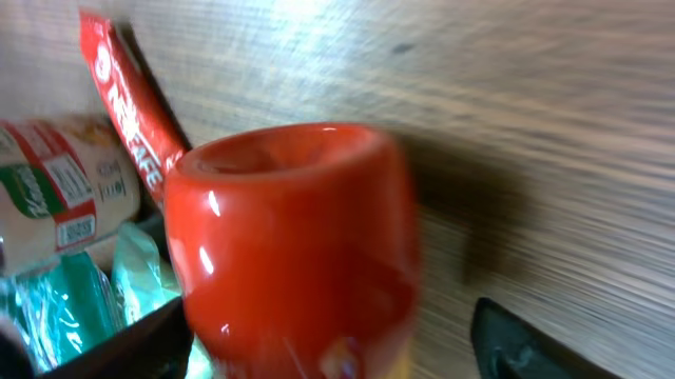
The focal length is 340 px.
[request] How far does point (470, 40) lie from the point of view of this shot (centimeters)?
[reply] 8.9
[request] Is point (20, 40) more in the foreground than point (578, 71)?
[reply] nope
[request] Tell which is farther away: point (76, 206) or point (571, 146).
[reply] point (76, 206)
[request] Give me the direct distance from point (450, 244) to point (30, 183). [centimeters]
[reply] 15.9
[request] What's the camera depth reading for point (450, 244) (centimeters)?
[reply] 10.7
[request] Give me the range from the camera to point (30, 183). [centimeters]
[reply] 13.3
